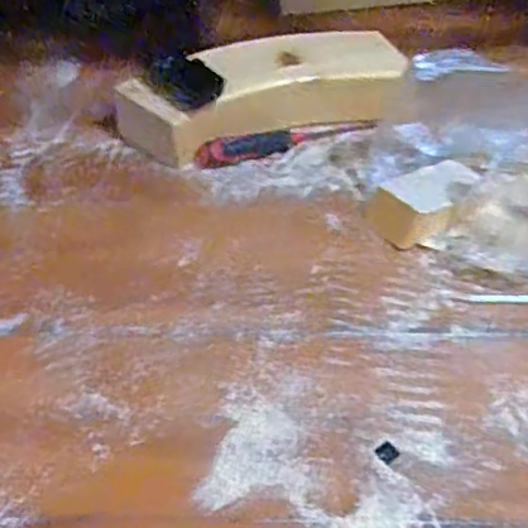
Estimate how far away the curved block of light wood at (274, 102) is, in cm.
86.3
